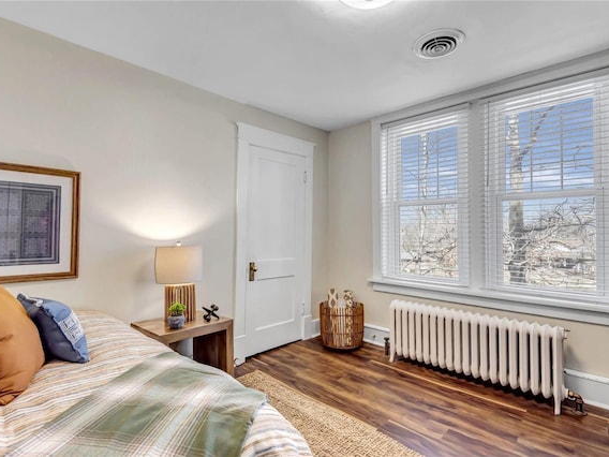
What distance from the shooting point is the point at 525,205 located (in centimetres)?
254

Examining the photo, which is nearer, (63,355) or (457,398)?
(63,355)

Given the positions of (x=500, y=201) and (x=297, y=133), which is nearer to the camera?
(x=500, y=201)

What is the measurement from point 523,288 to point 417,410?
128cm

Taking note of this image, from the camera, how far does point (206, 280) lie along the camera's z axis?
2.87 meters

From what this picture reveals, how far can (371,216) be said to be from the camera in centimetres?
353

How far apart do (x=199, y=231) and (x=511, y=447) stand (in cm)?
259

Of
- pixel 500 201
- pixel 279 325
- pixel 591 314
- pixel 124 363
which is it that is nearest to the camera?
pixel 124 363

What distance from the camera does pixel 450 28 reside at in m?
1.93

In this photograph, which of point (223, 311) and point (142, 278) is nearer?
point (142, 278)

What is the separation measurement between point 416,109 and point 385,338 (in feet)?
7.45

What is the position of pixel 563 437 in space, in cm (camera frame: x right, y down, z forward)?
(151, 121, 187)

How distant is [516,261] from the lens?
259cm

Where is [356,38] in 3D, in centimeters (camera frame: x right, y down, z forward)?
(33, -120, 205)

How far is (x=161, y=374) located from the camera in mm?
1217

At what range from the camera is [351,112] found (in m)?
3.33

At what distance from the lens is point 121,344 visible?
1.61 meters

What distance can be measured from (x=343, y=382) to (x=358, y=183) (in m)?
2.06

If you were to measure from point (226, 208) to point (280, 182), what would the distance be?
2.32 ft

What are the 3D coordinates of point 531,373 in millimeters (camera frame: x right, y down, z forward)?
(1599, 1023, 2262)

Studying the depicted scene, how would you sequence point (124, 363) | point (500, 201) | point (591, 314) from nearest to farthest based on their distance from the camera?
1. point (124, 363)
2. point (591, 314)
3. point (500, 201)

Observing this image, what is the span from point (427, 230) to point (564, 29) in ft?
5.79

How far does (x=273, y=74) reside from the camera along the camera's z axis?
8.34 feet
